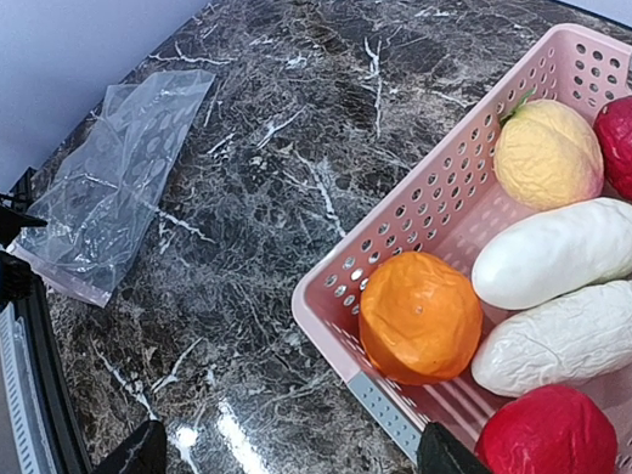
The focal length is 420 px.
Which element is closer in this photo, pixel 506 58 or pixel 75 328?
pixel 506 58

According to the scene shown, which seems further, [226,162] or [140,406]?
[226,162]

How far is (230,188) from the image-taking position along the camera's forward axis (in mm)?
426

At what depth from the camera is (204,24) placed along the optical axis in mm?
686

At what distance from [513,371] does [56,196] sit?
64.3 cm

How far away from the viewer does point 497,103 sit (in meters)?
0.252

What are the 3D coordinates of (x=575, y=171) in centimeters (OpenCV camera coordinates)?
(16.0, -3.9, 22.1)

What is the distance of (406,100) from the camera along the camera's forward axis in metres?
0.390

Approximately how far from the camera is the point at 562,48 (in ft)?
0.854

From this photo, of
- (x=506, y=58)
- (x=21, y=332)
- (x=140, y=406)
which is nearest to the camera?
(x=140, y=406)

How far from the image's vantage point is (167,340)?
0.363 meters

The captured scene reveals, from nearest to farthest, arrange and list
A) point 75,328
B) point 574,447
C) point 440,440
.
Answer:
point 440,440 → point 574,447 → point 75,328

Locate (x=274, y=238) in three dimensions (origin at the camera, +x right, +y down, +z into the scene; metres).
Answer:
(-0.037, 0.002, 0.371)

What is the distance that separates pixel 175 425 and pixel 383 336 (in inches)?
8.18

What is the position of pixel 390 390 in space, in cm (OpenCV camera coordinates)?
(4.1, 8.3, 21.3)

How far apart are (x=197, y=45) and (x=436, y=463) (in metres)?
0.722

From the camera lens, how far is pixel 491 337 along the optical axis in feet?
0.722

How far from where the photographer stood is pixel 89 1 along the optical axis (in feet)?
2.048

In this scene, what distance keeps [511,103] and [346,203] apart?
0.527 feet

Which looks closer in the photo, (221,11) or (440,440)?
(440,440)

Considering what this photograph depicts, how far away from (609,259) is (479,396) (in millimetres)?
117

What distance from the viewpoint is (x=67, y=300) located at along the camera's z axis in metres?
0.458

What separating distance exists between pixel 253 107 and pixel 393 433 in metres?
0.408
